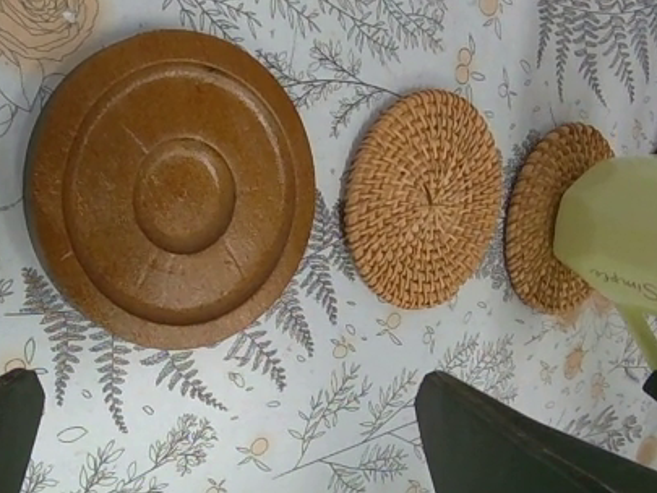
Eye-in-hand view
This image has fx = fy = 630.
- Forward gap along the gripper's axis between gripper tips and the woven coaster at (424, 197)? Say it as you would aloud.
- Fourteen centimetres
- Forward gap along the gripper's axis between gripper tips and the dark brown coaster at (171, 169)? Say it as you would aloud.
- Ten centimetres
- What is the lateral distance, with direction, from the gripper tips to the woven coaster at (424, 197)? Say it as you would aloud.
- Nine centimetres right
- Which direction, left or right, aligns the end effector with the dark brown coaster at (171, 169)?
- Left
